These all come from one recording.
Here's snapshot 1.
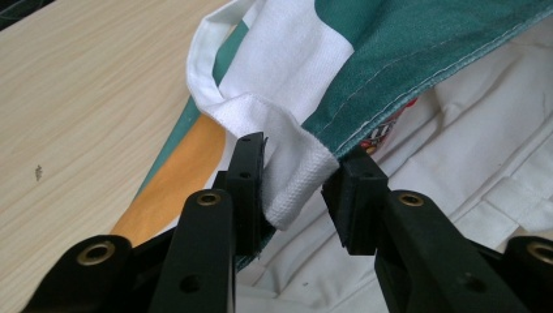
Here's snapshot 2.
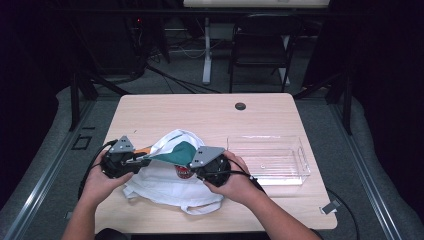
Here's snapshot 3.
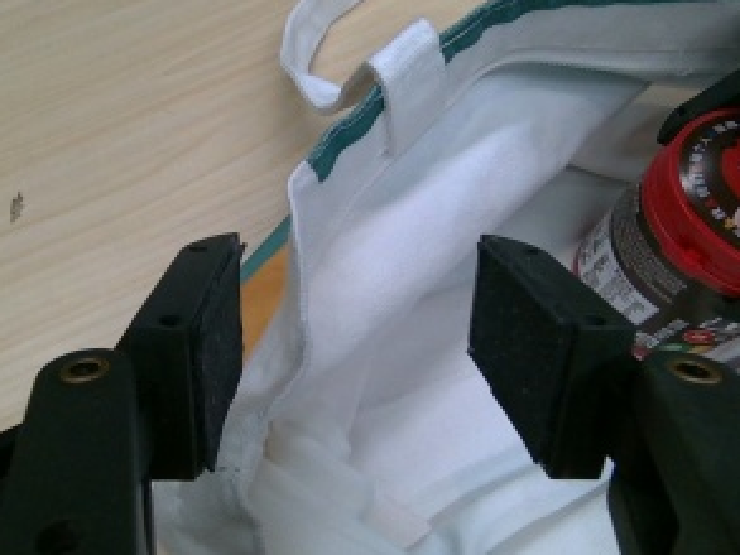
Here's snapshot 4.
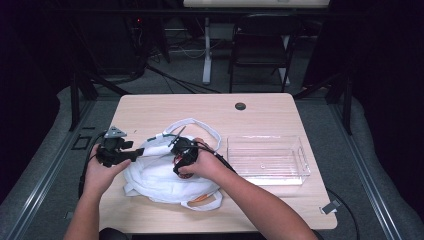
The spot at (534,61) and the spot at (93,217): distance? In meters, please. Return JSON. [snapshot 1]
{"estimate_m": 0.40}

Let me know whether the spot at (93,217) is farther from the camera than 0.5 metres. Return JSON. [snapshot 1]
{"estimate": false}

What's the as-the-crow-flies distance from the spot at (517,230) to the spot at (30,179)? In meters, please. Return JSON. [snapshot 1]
{"estimate_m": 0.38}

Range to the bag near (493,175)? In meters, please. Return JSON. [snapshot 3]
{"estimate_m": 0.19}

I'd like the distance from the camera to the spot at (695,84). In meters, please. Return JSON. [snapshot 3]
{"estimate_m": 0.22}

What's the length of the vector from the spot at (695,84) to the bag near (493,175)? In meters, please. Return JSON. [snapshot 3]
{"estimate_m": 0.09}

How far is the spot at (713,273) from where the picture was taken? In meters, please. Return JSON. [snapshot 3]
{"estimate_m": 0.17}

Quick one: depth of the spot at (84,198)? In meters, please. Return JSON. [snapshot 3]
{"estimate_m": 0.24}

